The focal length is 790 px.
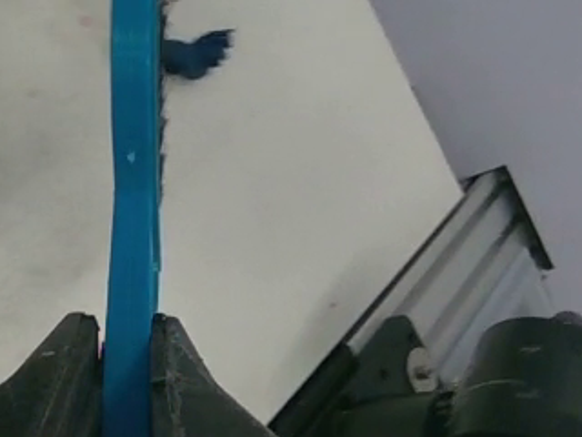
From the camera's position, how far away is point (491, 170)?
25.95 inches

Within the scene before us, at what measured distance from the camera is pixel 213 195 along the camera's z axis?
410mm

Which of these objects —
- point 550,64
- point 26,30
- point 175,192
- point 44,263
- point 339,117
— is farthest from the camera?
point 550,64

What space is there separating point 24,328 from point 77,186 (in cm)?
7.1

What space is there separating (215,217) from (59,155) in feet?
0.32

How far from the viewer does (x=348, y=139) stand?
1.701 feet

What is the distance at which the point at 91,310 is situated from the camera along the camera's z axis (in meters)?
0.33

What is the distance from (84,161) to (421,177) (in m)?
0.29

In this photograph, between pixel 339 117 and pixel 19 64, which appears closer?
pixel 19 64

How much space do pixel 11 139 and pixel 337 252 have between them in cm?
22.0

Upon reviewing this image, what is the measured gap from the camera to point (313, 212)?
471 mm

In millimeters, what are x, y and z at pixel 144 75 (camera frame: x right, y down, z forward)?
(-28, -27, 149)

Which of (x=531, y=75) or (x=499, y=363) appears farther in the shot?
(x=531, y=75)

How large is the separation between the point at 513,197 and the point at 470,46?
128mm

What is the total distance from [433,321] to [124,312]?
0.42 metres

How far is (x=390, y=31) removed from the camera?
638 millimetres

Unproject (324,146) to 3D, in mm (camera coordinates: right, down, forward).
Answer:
(19, -44, 496)

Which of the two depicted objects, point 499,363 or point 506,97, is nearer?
point 499,363

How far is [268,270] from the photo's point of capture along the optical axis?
428 mm

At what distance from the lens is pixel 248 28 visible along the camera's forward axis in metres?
0.47

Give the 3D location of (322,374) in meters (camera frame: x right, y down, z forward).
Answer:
(0.016, 0.086, 0.443)

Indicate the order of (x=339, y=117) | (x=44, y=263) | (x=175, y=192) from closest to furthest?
(x=44, y=263) < (x=175, y=192) < (x=339, y=117)

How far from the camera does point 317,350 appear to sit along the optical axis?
442mm
